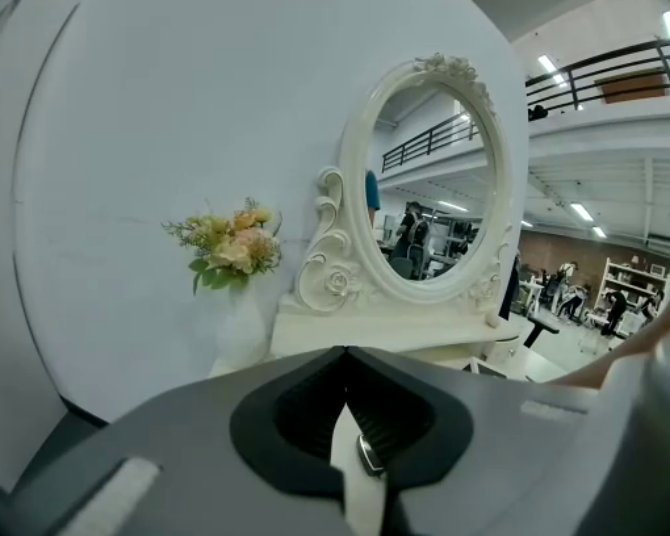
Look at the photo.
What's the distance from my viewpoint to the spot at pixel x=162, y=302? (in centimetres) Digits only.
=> 40.4
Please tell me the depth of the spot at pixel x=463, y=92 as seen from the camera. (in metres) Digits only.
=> 0.379
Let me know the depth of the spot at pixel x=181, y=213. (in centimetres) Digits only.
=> 36.3
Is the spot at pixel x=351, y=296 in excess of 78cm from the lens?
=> No.
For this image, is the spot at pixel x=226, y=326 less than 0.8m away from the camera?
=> Yes.
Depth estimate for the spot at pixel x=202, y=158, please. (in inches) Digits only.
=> 13.5
